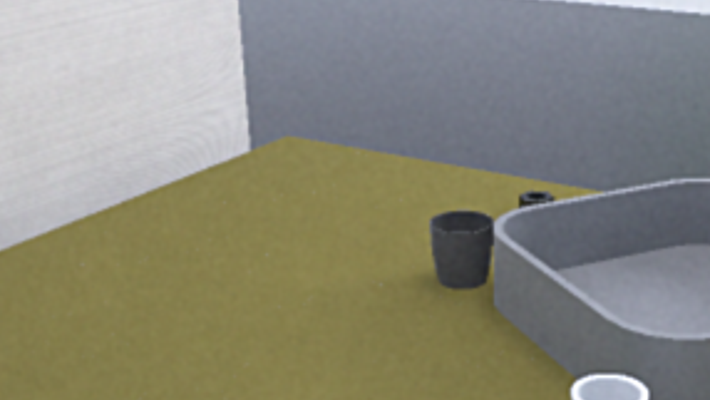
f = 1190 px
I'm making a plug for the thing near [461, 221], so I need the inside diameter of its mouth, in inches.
2.2 inches
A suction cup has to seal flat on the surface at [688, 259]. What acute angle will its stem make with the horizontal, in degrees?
90 deg
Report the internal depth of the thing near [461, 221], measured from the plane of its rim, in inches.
2.1 inches
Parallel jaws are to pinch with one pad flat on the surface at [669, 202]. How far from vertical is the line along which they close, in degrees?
90 deg
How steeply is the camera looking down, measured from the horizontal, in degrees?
20 deg
